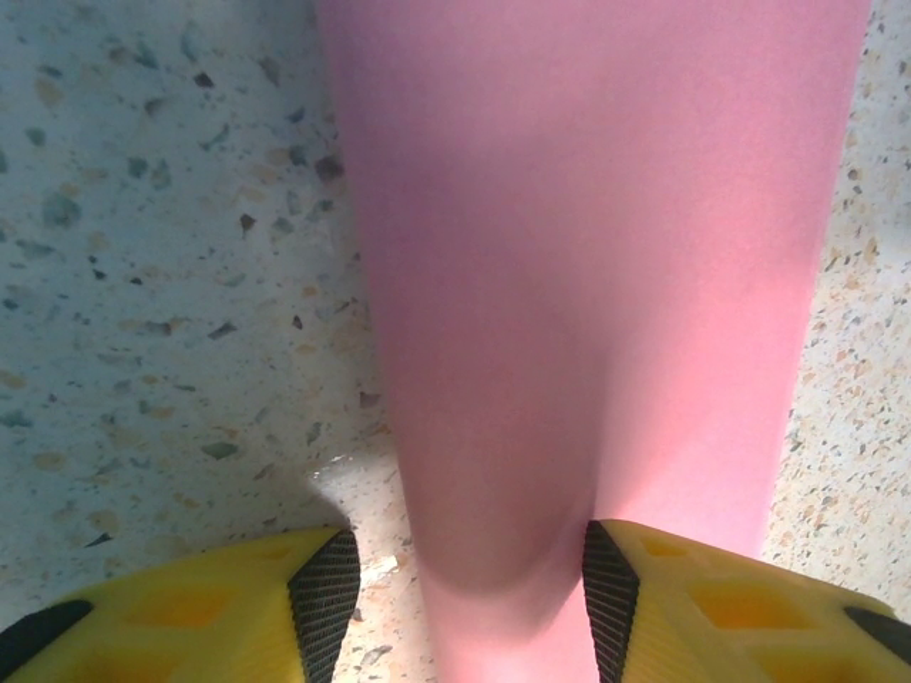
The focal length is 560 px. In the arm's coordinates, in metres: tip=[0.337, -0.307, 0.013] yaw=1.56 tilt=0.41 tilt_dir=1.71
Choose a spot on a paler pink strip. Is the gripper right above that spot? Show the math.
Paler pink strip: pixel (592, 181)
Spot straight below the gripper: (458, 537)
Error right in the picture ≈ 0.020 m
Error up in the picture ≈ 0.057 m
Picture right, in the arm's axes = (cos(yaw), sin(yaw)) = (cos(1.56), sin(1.56)) = (0.011, 1.000)
Picture up, in the arm's axes = (-sin(yaw), cos(yaw)) = (-1.000, 0.011)
Move = error right × picture right + error up × picture up = 0.020 × (0.011, 1.000) + 0.057 × (-1.000, 0.011) = (-0.057, 0.021) m
New position = tip + move = (0.337, -0.307) + (-0.057, 0.021) = (0.280, -0.286) m
Distance to move = √((-0.057)² + 0.021²) = 0.061 m
Lined up (within 0.02 m)? 0.061 ≥ 0.02, so no
